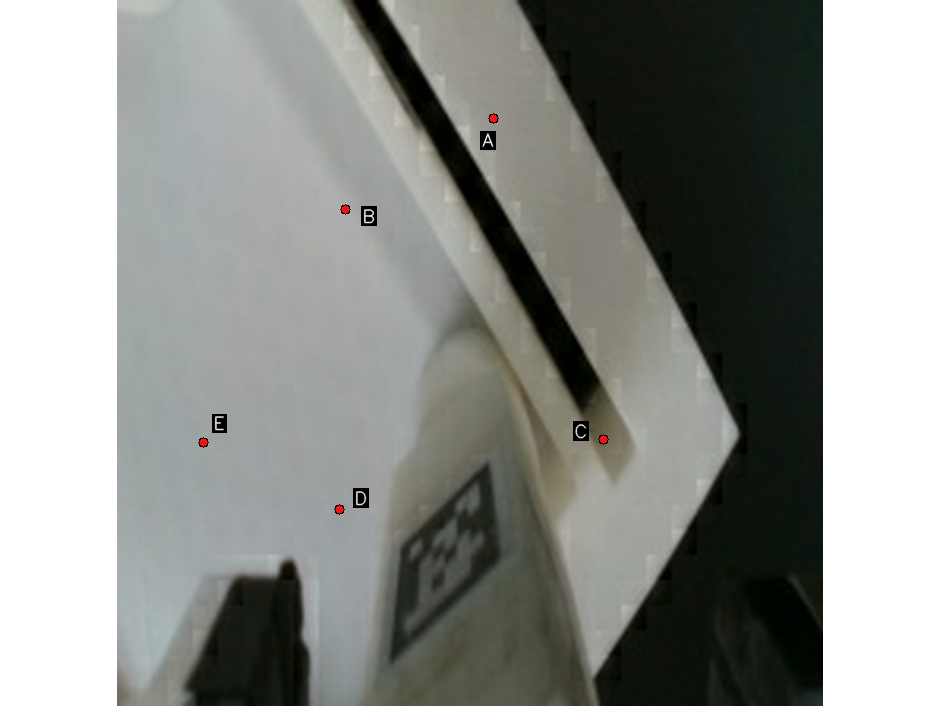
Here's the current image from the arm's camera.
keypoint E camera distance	14 cm
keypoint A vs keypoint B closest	keypoint A
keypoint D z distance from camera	15 cm
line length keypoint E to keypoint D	4 cm
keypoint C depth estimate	13 cm
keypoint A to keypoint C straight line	5 cm
